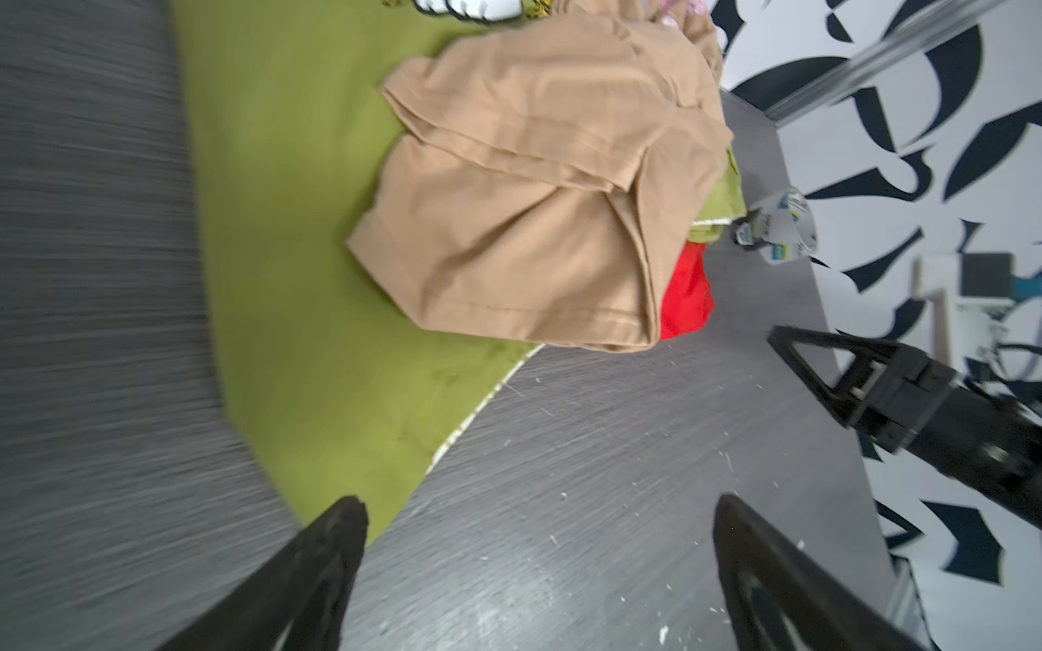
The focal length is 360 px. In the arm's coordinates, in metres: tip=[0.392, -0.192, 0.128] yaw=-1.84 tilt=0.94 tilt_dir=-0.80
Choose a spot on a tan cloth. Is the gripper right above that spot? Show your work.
Tan cloth: pixel (555, 166)
Spot straight below the gripper: (412, 485)
Gap right in the image ≈ 0.044 m
Gap up in the image ≈ 0.147 m
Image right, in the arm's axes = (cos(yaw), sin(yaw)) = (cos(-1.84), sin(-1.84)) = (-0.266, -0.964)
Image up, in the arm's axes = (-sin(yaw), cos(yaw)) = (0.964, -0.266)
Move = gap right * image right + gap up * image up = 0.044 * (-0.266, -0.964) + 0.147 * (0.964, -0.266) = (0.130, -0.082) m
Target = tip + move = (0.392, -0.192) + (0.130, -0.082) = (0.522, -0.274) m
Distance to move = sqrt(0.130^2 + (-0.082)^2) = 0.154 m
Lined up (within 0.02 m)? 0.154 >= 0.02, so no
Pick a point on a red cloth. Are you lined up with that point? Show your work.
Red cloth: pixel (689, 304)
Spot straight below the gripper: (412, 485)
Gap right in the image ≈ 0.231 m
Gap up in the image ≈ 0.123 m
Image right, in the arm's axes = (cos(yaw), sin(yaw)) = (cos(-1.84), sin(-1.84)) = (-0.266, -0.964)
Image up, in the arm's axes = (-sin(yaw), cos(yaw)) = (0.964, -0.266)
Move = gap right * image right + gap up * image up = 0.231 * (-0.266, -0.964) + 0.123 * (0.964, -0.266) = (0.057, -0.255) m
Target = tip + move = (0.392, -0.192) + (0.057, -0.255) = (0.449, -0.447) m
Distance to move = sqrt(0.057^2 + (-0.255)^2) = 0.261 m
Lined up (within 0.02 m)? 0.261 >= 0.02, so no
